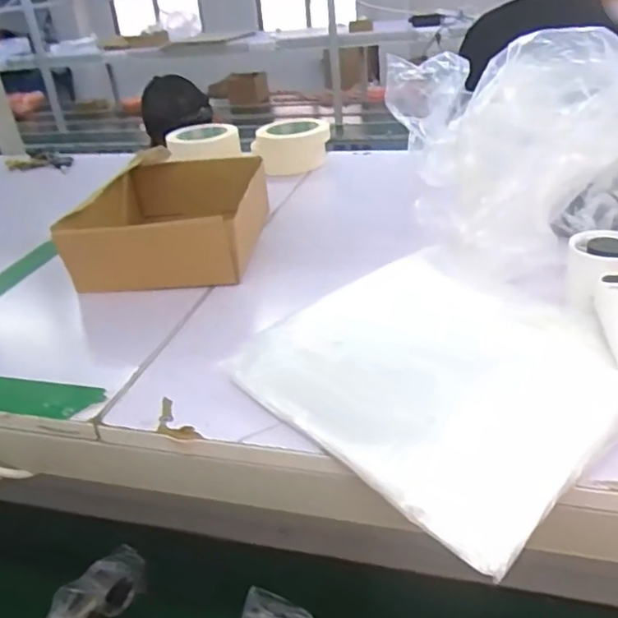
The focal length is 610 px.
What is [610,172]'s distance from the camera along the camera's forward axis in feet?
1.876

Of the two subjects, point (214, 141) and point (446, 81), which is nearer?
point (446, 81)

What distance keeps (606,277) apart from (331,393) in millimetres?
227

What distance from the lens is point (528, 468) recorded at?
32.6 cm

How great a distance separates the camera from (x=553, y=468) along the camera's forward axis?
1.060 ft

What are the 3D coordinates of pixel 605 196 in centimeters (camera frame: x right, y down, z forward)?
(28.5, -10.9, 58.3)

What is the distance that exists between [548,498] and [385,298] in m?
0.202

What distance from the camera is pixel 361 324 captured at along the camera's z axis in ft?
1.452

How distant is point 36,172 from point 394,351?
2.813 ft

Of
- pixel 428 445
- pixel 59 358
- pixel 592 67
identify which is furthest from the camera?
pixel 59 358

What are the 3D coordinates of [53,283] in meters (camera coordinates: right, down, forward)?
(-0.303, -0.031, 0.720)

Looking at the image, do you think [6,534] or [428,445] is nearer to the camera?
[428,445]

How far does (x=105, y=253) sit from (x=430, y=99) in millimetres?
416

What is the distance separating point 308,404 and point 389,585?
56.2 cm

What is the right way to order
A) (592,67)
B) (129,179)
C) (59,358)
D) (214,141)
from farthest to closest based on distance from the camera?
(214,141), (59,358), (129,179), (592,67)

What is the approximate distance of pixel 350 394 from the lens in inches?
15.72

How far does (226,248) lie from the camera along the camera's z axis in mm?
560

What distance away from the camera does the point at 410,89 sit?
713mm

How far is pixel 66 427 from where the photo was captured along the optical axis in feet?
1.432

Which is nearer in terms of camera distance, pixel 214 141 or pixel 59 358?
pixel 59 358

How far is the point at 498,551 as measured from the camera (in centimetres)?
30.2

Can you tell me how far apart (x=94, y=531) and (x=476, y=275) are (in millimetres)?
779

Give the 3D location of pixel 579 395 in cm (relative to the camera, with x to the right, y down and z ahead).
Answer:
(16.3, 5.2, 36.5)
